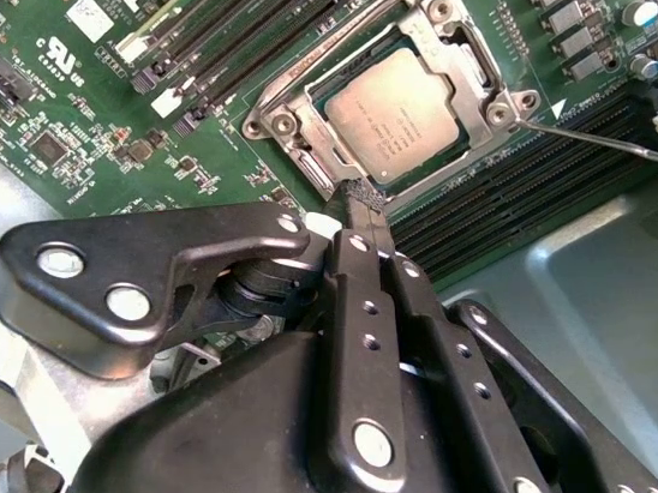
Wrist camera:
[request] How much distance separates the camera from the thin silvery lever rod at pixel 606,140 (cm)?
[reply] Looks like 15.7 centimeters.
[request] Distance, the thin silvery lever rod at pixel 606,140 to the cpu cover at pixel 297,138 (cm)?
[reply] My estimate is 11.0 centimeters.
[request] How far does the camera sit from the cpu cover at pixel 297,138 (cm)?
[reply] The camera is 19.1 centimeters from the cpu cover at pixel 297,138.
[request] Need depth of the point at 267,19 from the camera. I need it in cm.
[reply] The camera is 16.6 centimeters from the point at 267,19.
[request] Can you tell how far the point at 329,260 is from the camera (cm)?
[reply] Somewhere near 11.4 centimeters.
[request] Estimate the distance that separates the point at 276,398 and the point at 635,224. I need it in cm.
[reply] Estimated: 19.4 centimeters.
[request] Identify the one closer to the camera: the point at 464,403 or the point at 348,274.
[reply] The nearer one is the point at 464,403.
